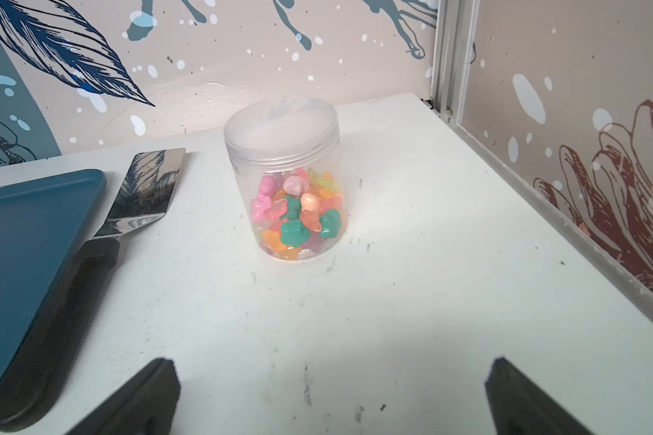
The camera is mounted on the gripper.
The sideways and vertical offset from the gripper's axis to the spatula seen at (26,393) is 18.1 cm left and 9.8 cm down.
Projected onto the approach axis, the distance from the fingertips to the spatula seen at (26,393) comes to 5.6 cm.
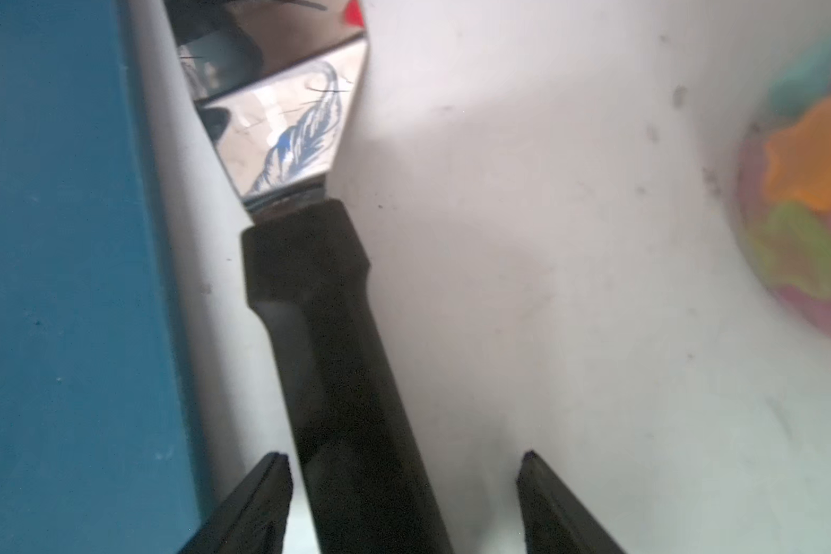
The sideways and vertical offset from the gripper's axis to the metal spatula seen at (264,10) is 4.2 cm left and 10.4 cm up.
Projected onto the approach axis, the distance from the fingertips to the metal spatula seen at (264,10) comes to 6.8 cm.
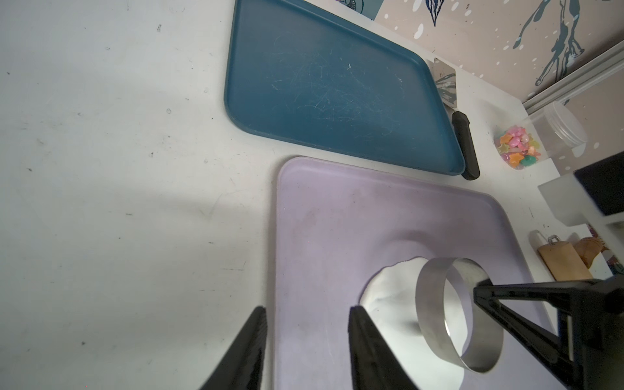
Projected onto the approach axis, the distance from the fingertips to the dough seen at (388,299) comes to 8.8 cm.
